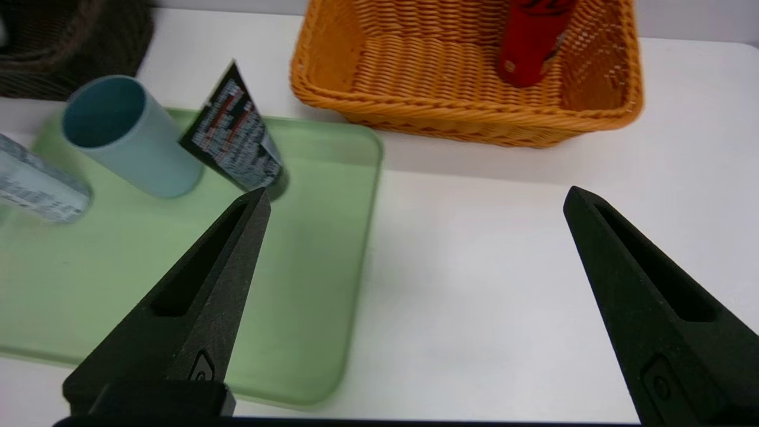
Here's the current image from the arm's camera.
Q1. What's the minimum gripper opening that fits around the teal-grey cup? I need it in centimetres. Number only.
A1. 7.0

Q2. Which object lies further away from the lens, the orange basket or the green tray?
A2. green tray

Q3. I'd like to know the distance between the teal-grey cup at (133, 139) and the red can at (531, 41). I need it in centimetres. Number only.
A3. 34.9

